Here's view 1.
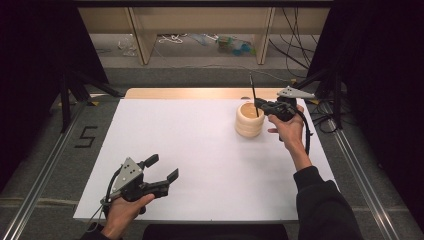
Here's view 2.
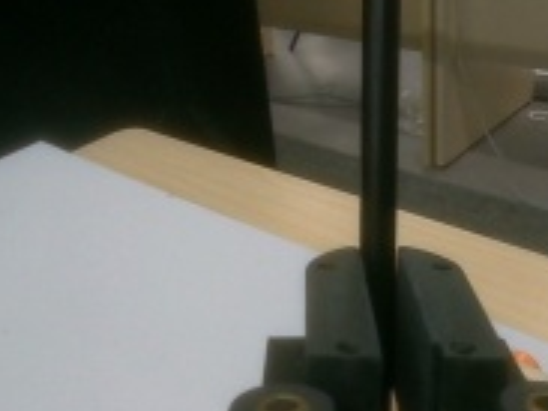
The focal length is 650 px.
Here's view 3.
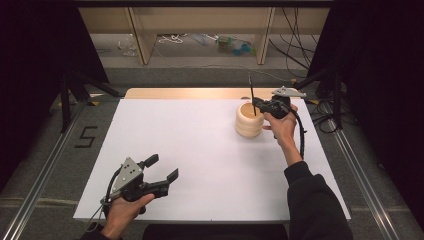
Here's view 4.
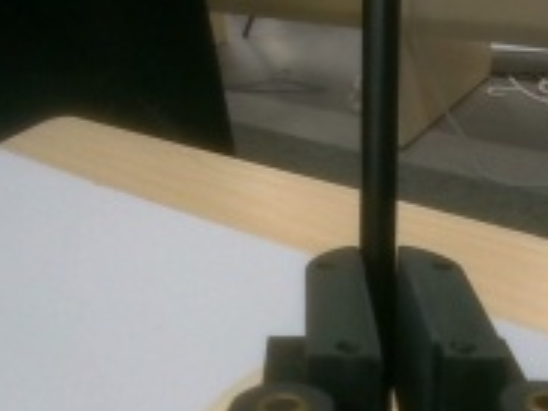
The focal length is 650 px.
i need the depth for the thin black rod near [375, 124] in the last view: 3.6 inches
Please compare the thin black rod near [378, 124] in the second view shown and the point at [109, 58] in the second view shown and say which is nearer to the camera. the thin black rod near [378, 124] in the second view shown
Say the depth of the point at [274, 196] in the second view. 21.1 inches
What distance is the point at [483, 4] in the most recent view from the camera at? 60.6 inches
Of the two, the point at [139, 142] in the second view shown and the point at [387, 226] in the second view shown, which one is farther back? the point at [139, 142] in the second view shown
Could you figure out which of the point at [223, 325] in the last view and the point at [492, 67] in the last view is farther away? the point at [492, 67] in the last view
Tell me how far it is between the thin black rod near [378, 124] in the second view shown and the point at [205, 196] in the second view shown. 18.2 inches
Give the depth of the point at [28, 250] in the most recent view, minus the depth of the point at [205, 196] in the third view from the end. -5.1 inches
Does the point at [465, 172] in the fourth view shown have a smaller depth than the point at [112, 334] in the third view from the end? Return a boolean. false
